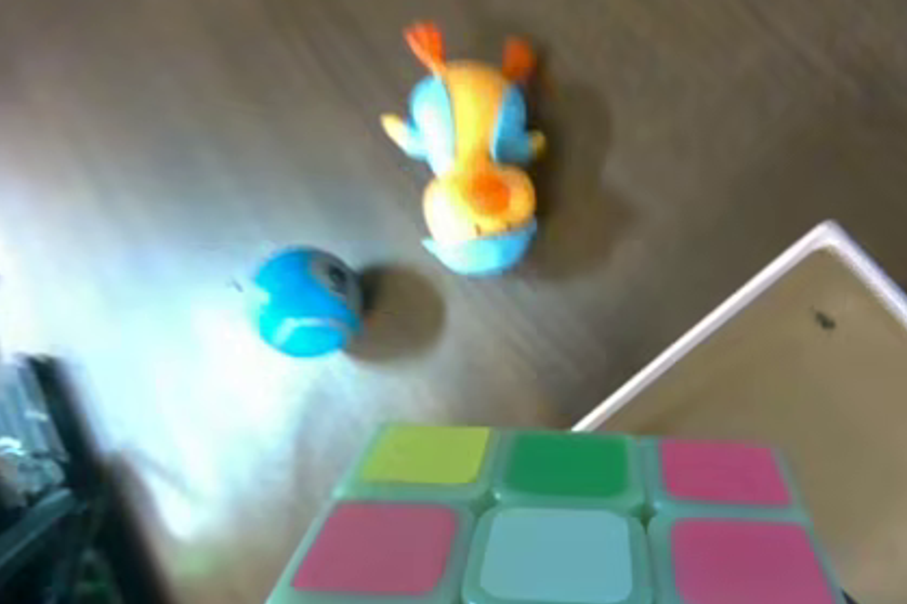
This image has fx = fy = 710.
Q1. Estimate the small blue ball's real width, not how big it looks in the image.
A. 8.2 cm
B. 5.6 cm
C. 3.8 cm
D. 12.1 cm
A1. B

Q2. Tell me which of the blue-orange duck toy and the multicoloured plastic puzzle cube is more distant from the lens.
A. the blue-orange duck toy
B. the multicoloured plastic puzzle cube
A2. A

